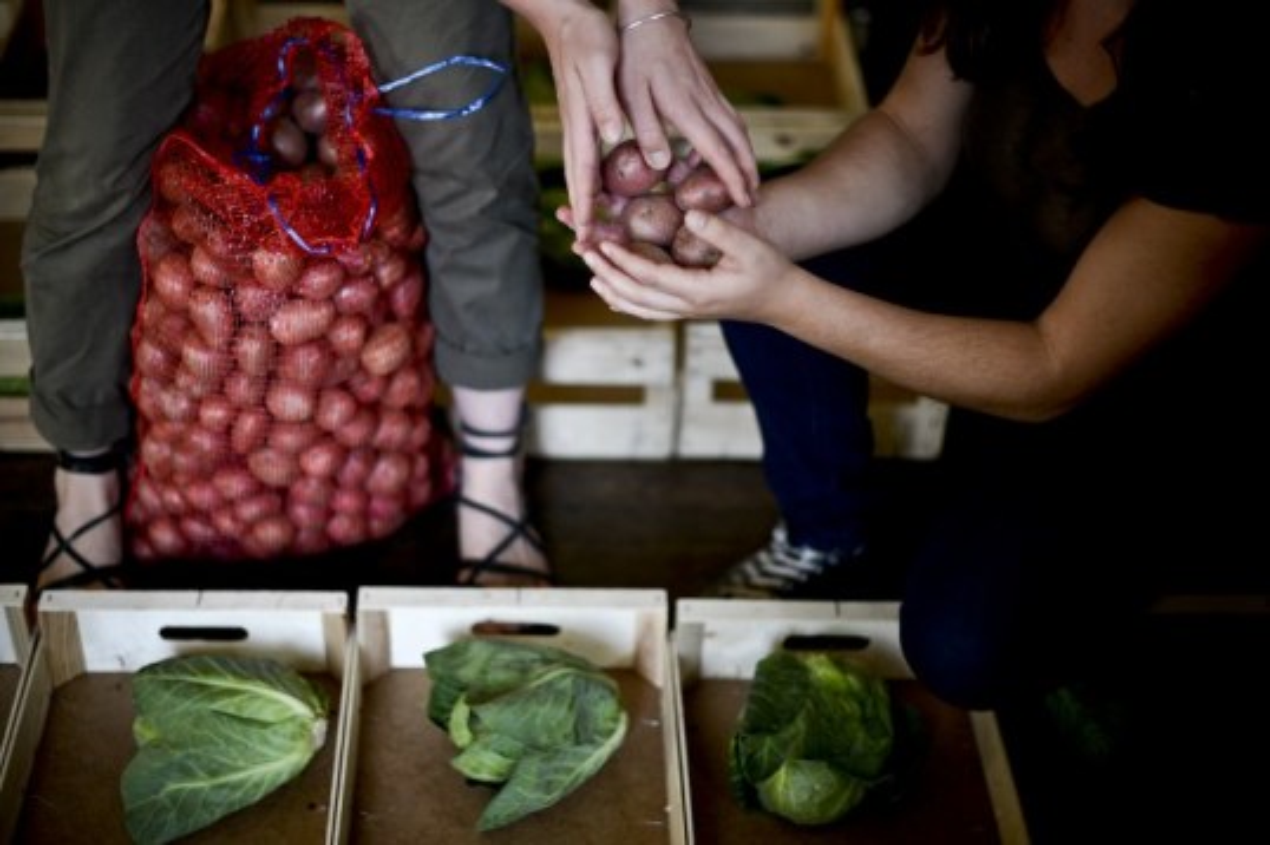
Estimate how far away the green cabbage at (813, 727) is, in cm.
164.9
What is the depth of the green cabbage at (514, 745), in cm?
163.4
